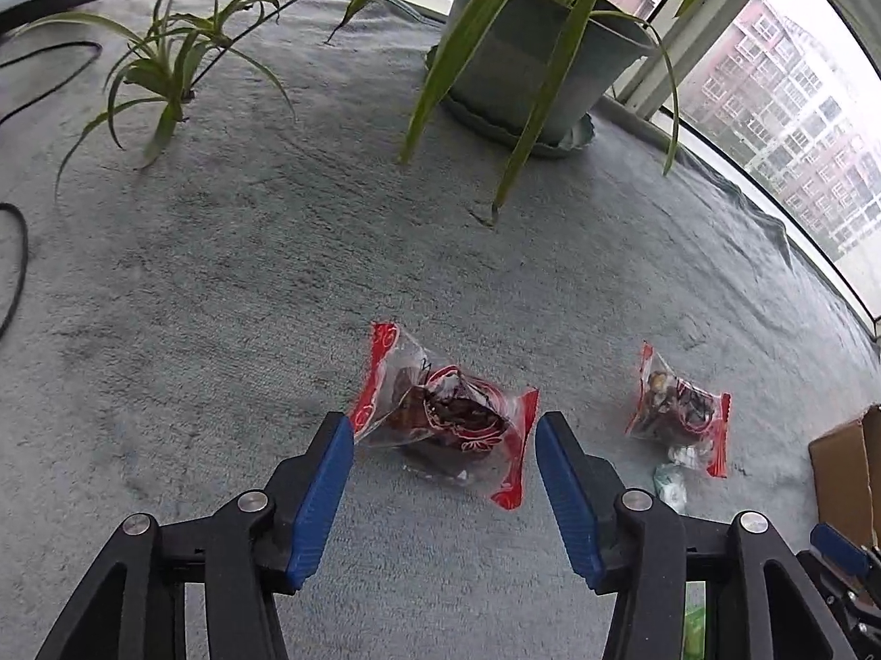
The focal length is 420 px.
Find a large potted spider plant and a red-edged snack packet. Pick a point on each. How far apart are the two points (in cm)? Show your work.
Large potted spider plant: pixel (529, 49), depth ≈ 21.3 cm
Red-edged snack packet: pixel (458, 430), depth ≈ 14.5 cm
Gap in the image plane ≈ 20.8 cm
Depth gap = 21.3 - 14.5 = 6.8 cm
Straight-line distance = √(gap in the image plane² + depth gap²) = √(20.8² + 6.8²) = 21.9 cm
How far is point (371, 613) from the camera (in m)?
0.124
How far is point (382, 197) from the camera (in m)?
0.218
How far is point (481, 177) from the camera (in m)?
0.254
